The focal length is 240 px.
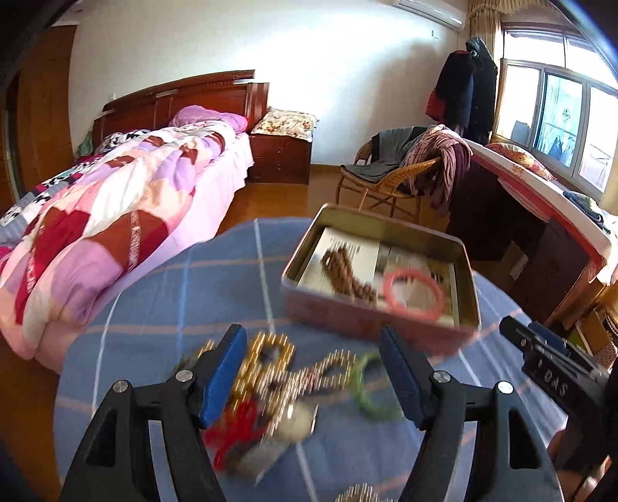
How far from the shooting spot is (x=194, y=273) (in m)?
0.255

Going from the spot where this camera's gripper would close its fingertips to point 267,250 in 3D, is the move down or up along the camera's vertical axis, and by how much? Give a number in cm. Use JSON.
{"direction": "up", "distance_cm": 5.6}

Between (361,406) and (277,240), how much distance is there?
23.0 cm

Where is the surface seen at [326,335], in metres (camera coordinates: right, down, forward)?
(0.014, 0.066, 0.223)

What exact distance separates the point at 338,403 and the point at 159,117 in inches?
99.67

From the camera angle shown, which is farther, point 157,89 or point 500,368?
point 157,89

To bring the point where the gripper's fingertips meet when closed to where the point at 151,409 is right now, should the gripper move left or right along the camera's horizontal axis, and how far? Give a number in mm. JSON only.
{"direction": "left", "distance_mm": 55}

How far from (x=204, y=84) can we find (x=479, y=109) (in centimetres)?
243.5

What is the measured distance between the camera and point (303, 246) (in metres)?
0.261

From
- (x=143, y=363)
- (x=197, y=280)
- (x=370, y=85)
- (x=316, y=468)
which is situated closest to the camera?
(x=316, y=468)

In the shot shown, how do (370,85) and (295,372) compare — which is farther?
(370,85)

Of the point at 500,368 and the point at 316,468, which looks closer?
the point at 316,468

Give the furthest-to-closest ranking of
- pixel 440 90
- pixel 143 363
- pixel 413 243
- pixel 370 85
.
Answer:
pixel 370 85
pixel 440 90
pixel 413 243
pixel 143 363

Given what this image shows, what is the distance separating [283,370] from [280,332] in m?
0.048

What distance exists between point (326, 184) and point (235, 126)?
975mm

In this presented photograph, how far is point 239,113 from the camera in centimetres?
168.1

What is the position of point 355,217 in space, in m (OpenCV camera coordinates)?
(0.058, -0.066, 0.311)

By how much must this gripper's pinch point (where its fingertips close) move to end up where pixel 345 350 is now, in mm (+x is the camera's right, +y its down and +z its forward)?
(32, 43, 81)

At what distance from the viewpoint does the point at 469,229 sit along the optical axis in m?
1.300

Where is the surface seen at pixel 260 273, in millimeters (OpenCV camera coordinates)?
(-60, 8, 276)

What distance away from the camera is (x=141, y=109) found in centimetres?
149.3

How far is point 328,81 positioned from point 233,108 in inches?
36.45

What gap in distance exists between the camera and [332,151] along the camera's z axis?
88.06 inches

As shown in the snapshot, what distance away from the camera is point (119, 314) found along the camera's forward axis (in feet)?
0.625

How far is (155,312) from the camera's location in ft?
0.678

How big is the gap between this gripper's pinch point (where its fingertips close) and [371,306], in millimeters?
81

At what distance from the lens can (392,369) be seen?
0.094 m
